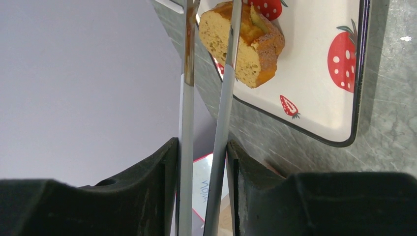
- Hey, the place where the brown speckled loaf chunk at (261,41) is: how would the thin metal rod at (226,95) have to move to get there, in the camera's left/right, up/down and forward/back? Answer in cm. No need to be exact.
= right by 4; up by 6; forward by 8
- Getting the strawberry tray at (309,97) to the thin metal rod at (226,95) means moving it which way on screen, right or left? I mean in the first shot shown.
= left
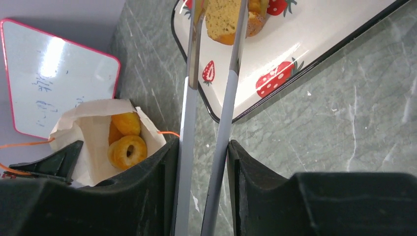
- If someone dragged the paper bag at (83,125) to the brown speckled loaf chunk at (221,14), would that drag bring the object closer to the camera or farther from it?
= closer
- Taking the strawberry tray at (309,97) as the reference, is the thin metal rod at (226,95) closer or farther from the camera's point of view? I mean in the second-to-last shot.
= closer
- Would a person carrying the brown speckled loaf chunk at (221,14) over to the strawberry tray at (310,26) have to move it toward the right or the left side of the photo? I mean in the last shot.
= right
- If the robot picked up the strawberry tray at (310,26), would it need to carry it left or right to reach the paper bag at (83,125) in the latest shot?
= left
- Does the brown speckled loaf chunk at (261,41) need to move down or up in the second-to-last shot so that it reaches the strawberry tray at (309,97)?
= down
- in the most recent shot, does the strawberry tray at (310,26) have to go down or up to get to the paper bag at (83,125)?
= down
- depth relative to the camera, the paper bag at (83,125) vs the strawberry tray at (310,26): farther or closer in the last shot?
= farther
